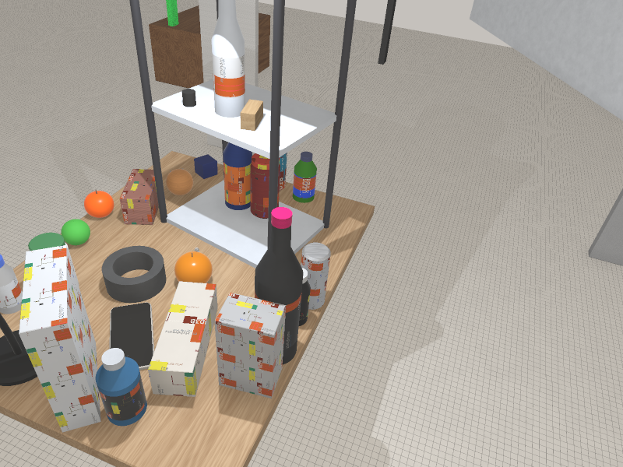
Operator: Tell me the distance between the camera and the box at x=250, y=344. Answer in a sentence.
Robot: The box at x=250, y=344 has a depth from the camera of 73.0 cm.
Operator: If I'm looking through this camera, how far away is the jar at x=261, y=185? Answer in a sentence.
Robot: The camera is separated from the jar at x=261, y=185 by 110.5 cm.
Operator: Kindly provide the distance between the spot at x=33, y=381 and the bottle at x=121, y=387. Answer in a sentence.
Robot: The spot at x=33, y=381 and the bottle at x=121, y=387 are 20.9 cm apart.
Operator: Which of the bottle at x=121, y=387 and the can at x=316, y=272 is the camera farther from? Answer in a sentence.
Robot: Of the bottle at x=121, y=387 and the can at x=316, y=272, the camera is farther from the can.
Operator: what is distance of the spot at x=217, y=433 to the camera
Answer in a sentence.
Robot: The spot at x=217, y=433 has a depth from the camera of 74.8 cm.
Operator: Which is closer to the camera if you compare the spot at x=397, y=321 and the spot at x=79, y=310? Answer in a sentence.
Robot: From the camera's viewpoint, the closer of the spot at x=397, y=321 and the spot at x=79, y=310 is the spot at x=79, y=310.
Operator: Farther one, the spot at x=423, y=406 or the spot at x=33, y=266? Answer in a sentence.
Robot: As for the spot at x=423, y=406 and the spot at x=33, y=266, the farther away is the spot at x=423, y=406.
